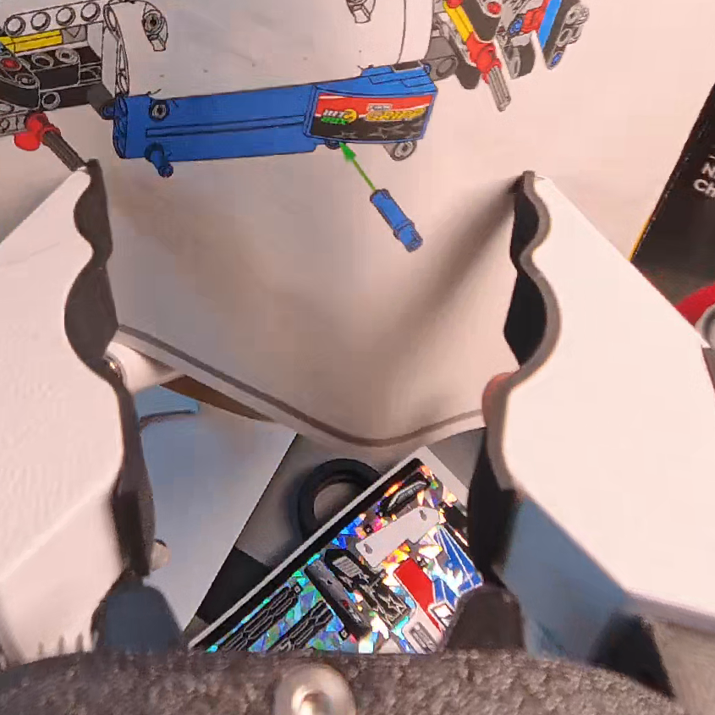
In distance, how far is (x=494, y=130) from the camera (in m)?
0.131

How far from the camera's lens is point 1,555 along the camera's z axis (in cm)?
6.6

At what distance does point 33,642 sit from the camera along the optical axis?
2.71 inches

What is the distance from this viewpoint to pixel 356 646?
0.923 feet

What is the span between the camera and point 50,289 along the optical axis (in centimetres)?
9.4

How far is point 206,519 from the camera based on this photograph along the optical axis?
1.045 feet

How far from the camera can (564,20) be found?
12.3 centimetres
